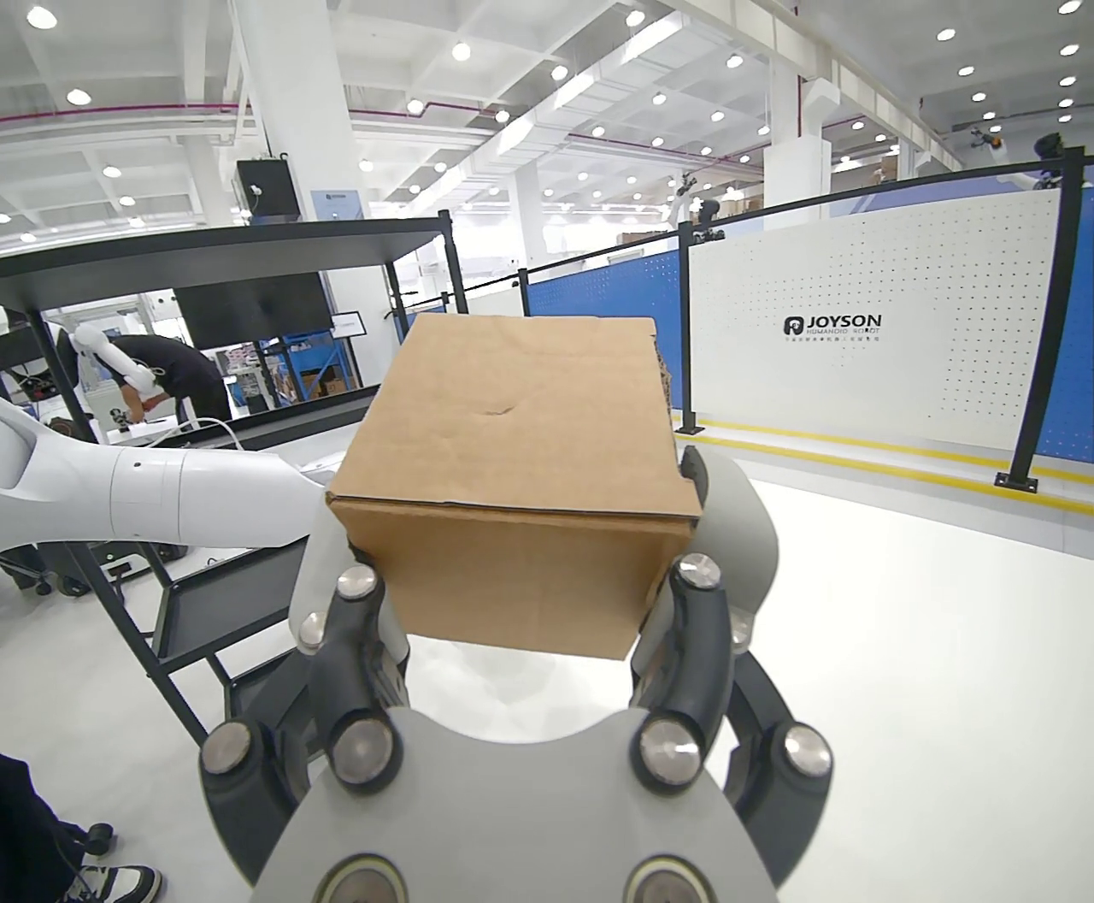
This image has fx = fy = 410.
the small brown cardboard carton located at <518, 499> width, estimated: 8.0 centimeters.
